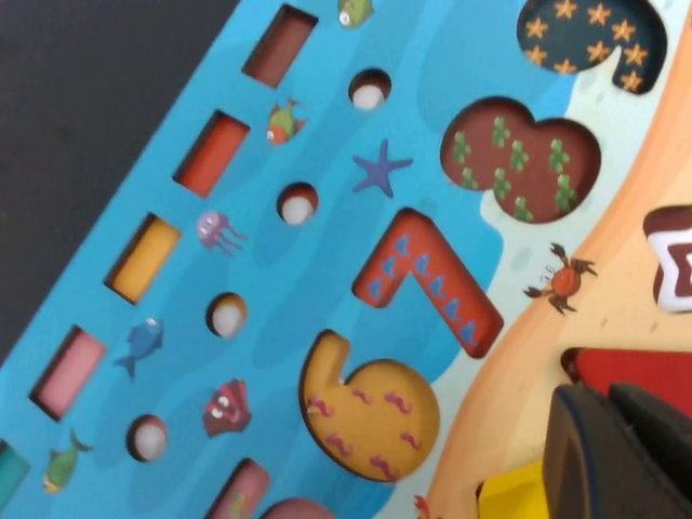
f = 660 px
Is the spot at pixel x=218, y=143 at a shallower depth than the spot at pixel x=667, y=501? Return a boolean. false
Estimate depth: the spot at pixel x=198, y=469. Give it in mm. 169 mm
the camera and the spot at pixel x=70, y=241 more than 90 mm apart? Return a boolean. true
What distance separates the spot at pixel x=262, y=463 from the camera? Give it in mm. 165 mm
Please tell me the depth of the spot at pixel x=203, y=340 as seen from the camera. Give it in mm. 178 mm
